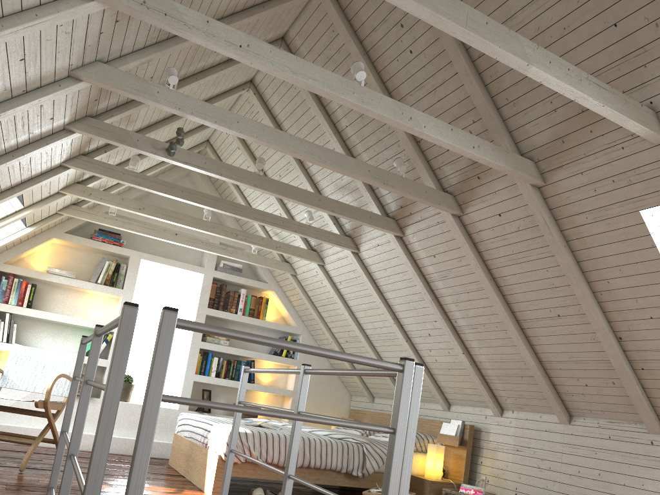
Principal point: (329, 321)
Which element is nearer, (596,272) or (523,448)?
(596,272)

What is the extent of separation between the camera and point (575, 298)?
3.02 metres

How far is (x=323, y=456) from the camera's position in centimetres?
392

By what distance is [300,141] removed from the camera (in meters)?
2.83

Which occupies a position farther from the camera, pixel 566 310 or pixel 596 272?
pixel 566 310

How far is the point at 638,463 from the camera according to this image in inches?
124

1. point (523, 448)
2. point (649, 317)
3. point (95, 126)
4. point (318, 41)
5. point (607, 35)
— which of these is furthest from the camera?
point (523, 448)

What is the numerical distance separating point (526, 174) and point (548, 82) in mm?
755

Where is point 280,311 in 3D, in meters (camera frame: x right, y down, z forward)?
(-0.54, -0.10, 6.08)

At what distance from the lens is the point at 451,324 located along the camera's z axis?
3995 mm

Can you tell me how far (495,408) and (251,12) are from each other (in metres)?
3.00

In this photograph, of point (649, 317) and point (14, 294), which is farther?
point (14, 294)

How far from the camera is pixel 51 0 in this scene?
1.83 m

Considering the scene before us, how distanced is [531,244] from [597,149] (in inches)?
26.6

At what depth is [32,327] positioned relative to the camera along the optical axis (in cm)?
502

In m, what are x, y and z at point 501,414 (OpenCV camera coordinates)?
(1.25, 0.68, 4.14)

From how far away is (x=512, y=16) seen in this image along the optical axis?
7.80ft

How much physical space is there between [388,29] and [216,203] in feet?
5.23

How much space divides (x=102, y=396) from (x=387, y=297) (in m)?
2.70

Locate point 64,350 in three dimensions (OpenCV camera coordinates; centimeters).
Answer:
(-240, 27, 512)

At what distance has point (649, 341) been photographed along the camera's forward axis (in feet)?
9.26

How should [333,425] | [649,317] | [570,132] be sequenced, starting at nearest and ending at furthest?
[333,425]
[570,132]
[649,317]

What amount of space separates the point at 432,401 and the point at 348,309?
1.08 m
